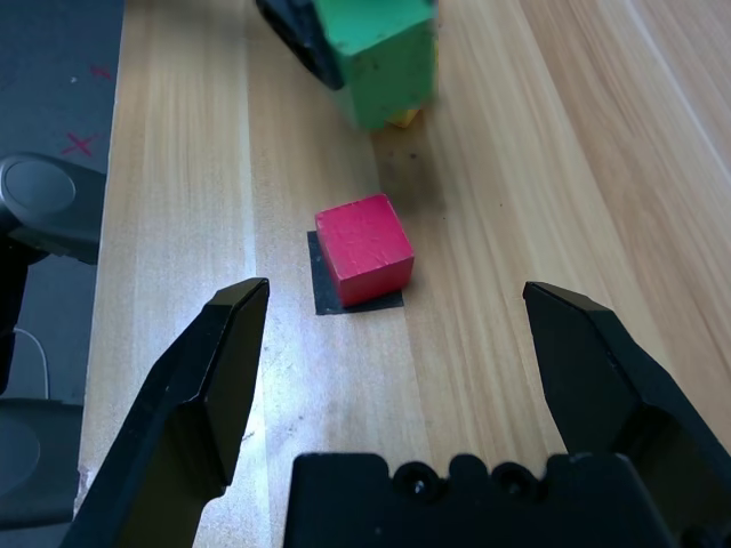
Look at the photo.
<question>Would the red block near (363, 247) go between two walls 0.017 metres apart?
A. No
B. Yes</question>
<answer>A. No</answer>
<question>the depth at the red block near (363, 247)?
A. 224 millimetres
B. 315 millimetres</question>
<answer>A. 224 millimetres</answer>
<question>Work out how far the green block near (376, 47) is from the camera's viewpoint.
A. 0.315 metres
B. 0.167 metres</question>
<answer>B. 0.167 metres</answer>
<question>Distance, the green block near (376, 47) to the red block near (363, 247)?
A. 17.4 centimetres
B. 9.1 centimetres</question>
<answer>B. 9.1 centimetres</answer>
